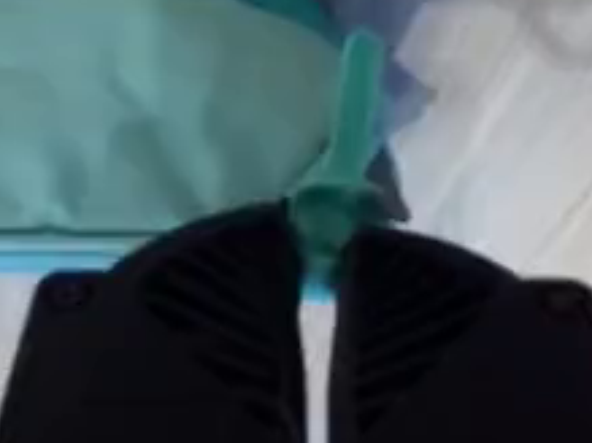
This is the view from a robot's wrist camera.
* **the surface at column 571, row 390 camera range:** 127 mm
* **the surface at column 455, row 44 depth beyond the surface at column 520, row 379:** 142 mm
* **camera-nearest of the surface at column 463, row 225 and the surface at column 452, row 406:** the surface at column 452, row 406
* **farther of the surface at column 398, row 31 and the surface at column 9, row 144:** the surface at column 398, row 31
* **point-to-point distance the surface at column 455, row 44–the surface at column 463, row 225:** 65 mm
